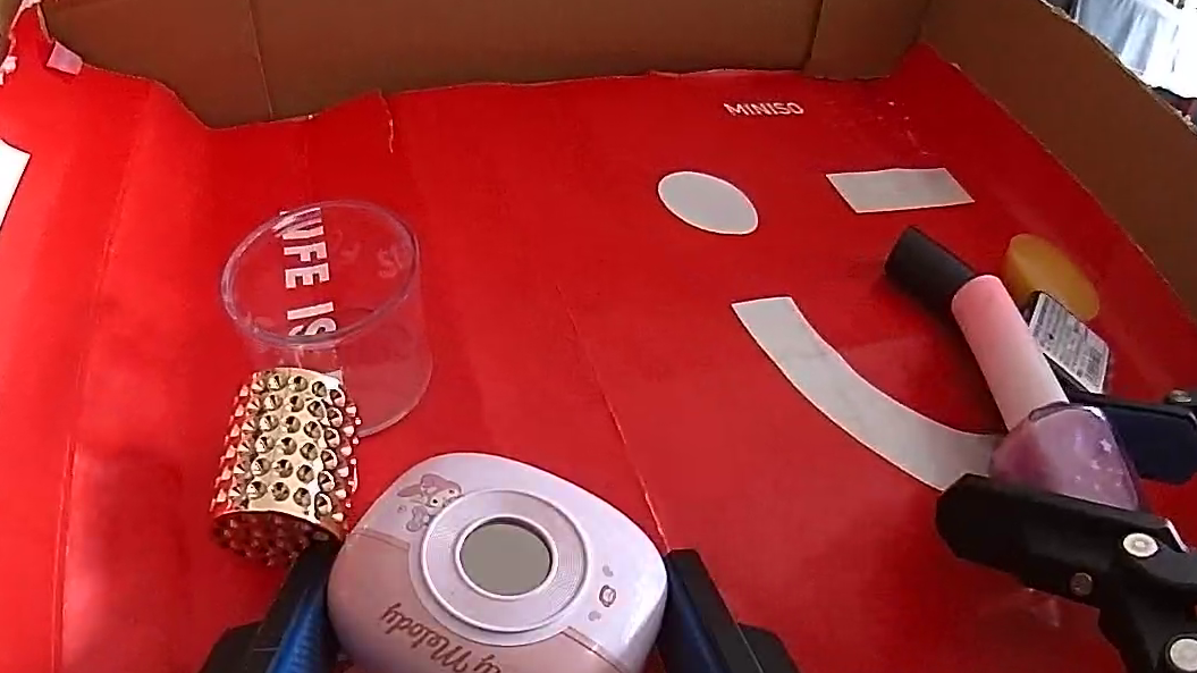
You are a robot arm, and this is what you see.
Relative to the studded gold cylinder at pixel (289, 448), is steering to the right a move toward or away from it?
(1) away from
(2) toward
-> 1
Does the right half of the photo contain less or more of the studded gold cylinder at pixel (289, 448) than the left half?
(1) less
(2) more
-> 1
